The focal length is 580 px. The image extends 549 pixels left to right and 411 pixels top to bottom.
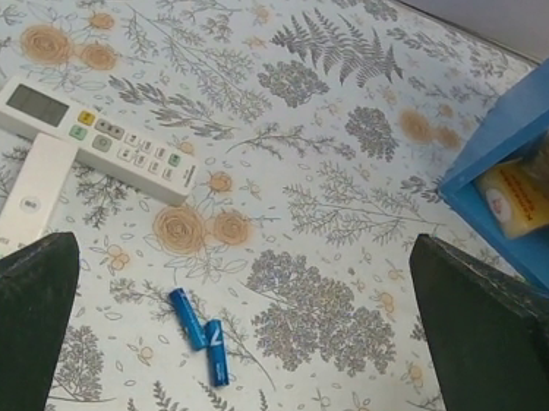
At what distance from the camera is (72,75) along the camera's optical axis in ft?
1.429

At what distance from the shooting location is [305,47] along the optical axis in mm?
567

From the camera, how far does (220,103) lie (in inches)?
19.19

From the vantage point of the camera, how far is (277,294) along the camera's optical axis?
42.9 centimetres

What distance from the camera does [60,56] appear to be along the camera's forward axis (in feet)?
1.438

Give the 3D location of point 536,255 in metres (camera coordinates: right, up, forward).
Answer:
(0.249, -0.047, 0.558)

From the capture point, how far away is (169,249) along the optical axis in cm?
40.7

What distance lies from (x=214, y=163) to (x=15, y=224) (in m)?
0.166

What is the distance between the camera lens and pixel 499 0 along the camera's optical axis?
2.281ft

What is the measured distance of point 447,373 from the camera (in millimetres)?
129

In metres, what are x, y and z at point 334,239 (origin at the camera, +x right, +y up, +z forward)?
(0.049, -0.027, 0.476)

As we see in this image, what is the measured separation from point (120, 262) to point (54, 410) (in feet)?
0.330

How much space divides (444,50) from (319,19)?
16.9cm

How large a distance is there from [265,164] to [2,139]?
203mm

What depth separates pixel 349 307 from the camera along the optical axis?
45.2 centimetres

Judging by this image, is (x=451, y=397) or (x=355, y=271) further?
(x=355, y=271)

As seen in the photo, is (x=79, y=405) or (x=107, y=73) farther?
(x=107, y=73)

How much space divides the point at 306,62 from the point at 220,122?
5.19 inches

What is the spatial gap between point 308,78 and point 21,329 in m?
0.468

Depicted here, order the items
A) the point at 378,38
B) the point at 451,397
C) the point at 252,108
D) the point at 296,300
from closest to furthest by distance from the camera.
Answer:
the point at 451,397 → the point at 296,300 → the point at 252,108 → the point at 378,38

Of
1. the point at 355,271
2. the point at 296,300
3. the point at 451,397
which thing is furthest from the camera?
the point at 355,271

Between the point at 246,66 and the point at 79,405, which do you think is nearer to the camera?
the point at 79,405

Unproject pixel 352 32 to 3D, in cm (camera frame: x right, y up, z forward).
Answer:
(8.3, 18.5, 61.1)
